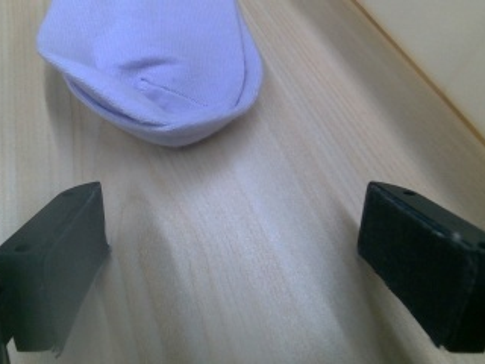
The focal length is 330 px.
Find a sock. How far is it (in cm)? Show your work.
Location: (156, 61)
Edges: (62, 73), (261, 73)
Size in the image = 261 − 62 = 199 px
Real size ≈ 7.1 cm
Depth = focal length × real size ÷ size in the image = 330 × 7.1 ÷ 199 = 11.8 cm
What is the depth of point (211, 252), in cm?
10.2
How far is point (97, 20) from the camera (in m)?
0.135
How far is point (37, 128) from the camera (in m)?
0.127
